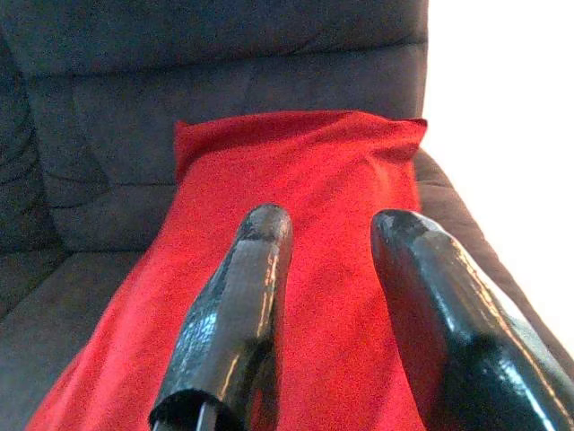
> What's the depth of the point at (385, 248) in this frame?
About 8.8 centimetres from the camera.
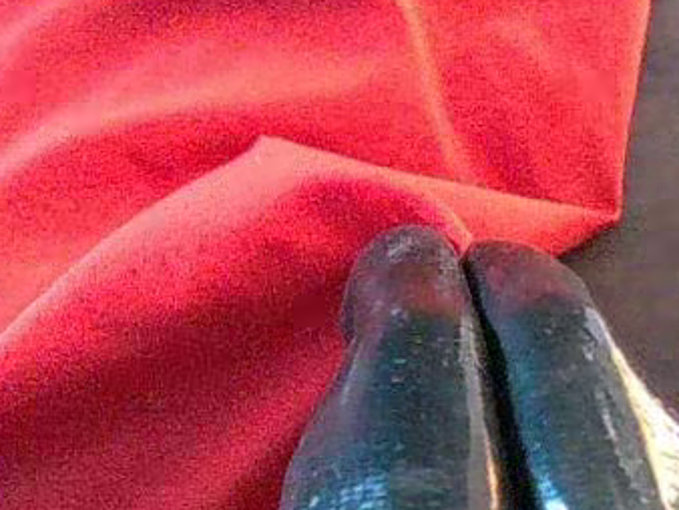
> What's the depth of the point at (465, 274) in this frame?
About 8.4 centimetres from the camera.
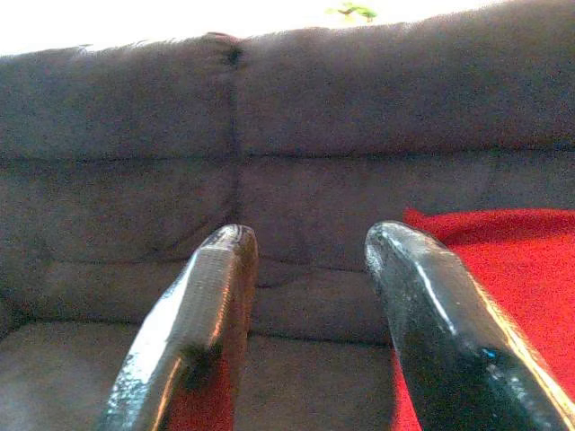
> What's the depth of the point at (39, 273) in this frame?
About 63.1 centimetres from the camera.
